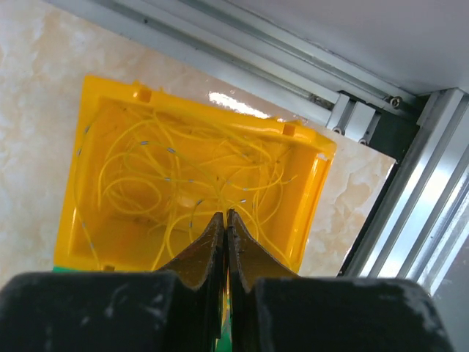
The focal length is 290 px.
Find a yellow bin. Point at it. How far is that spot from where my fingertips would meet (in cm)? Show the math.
Where the fingertips would meet: pixel (227, 217), depth ~ 14.9 cm
Yellow bin: pixel (162, 160), depth ~ 24.5 cm
Ahead = object depth - fingertip depth = 24.5 - 14.9 = 9.6 cm
Right of the fingertips ~ -5.8 cm
Down from the fingertips ~ -3.5 cm
Distance = sqrt(ahead**2 + right**2 + down**2) = sqrt(9.6**2 + (-5.8)**2 + (-3.5)**2) = 11.7 cm
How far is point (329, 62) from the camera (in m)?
0.290
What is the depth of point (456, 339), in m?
0.320
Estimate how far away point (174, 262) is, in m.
0.084
